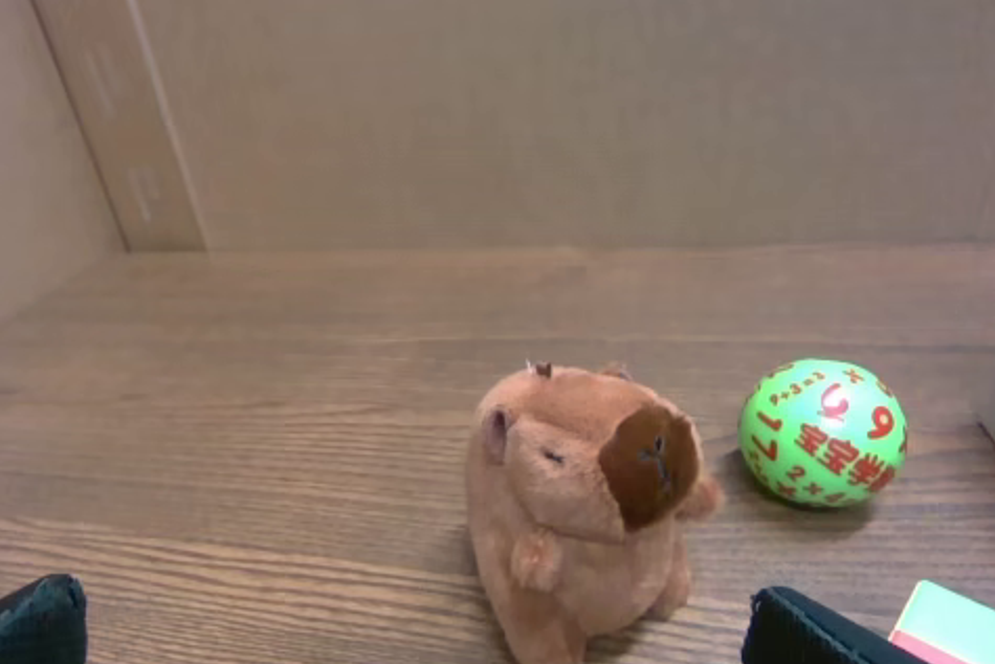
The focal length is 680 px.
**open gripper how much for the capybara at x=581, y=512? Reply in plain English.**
Width-wise, the capybara at x=581, y=512 comes in at 8.9 cm.

